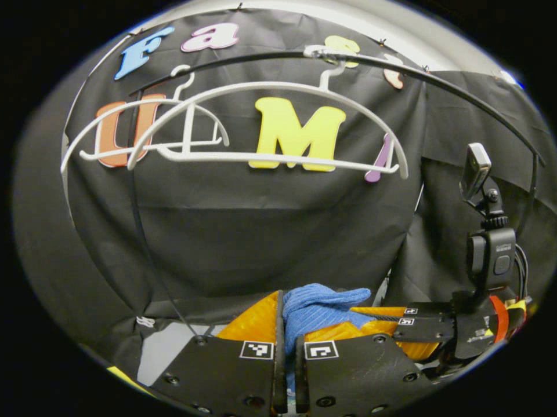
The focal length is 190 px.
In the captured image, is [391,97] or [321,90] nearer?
[321,90]

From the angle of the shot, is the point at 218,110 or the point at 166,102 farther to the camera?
the point at 218,110

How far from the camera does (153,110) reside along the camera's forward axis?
1.384 feet

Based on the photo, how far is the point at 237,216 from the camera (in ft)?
2.29

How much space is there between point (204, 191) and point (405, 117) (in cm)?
97.9

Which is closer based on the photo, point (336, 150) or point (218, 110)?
point (218, 110)

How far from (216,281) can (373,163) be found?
0.97m

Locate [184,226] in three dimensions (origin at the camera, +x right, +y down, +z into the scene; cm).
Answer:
(-36.2, 7.8, 64.8)

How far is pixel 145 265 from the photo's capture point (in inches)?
25.79

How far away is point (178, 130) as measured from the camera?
1.637ft

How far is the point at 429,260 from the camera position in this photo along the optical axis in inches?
27.94

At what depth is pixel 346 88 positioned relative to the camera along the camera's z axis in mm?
564

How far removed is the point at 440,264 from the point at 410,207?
0.40m

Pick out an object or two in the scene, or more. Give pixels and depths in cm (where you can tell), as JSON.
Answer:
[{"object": "small blue mound", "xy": [321, 307], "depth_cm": 9.8}, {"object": "dark rail", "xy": [442, 87]}]

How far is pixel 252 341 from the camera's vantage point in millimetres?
60

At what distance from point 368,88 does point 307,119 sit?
35.2cm

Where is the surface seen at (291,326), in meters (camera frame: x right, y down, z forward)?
(0.006, 0.073, 0.082)

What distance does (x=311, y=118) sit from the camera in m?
0.60
